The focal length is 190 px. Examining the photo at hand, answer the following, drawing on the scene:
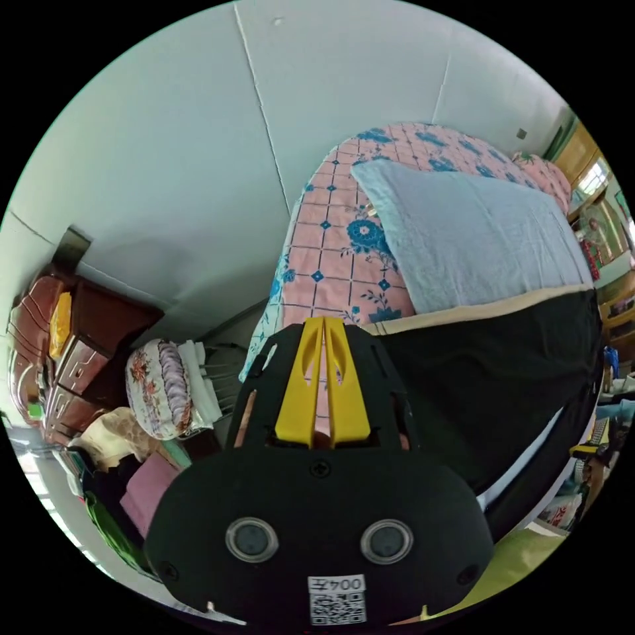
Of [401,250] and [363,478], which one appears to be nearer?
[363,478]

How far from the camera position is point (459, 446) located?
0.615 ft

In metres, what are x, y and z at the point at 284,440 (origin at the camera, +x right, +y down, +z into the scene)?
(-0.013, 0.043, 0.060)

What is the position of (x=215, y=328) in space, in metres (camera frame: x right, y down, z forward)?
(-0.757, 0.033, 1.204)

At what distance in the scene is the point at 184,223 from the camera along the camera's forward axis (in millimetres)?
442

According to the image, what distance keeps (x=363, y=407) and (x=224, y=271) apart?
0.865 metres

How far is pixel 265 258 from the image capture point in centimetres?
83.4

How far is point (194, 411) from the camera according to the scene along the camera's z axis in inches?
21.14

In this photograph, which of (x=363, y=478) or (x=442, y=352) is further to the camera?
(x=442, y=352)

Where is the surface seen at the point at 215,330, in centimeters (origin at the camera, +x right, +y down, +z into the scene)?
(-77.0, 4.8, 123.3)

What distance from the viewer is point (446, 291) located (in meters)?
0.243

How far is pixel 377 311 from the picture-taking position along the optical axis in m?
0.249

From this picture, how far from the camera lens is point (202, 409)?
553mm

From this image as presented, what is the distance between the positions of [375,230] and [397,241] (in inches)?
1.84

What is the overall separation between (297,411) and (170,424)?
0.741 meters

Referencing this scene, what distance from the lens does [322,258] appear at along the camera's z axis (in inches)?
10.61

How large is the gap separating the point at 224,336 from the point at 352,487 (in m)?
1.400

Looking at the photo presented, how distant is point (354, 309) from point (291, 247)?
0.453 feet

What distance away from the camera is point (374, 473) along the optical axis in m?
0.044

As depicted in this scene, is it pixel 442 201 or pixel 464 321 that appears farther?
pixel 442 201

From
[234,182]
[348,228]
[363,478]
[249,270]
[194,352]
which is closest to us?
[363,478]

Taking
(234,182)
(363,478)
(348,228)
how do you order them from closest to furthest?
1. (363,478)
2. (348,228)
3. (234,182)

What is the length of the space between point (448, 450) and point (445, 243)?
0.334m
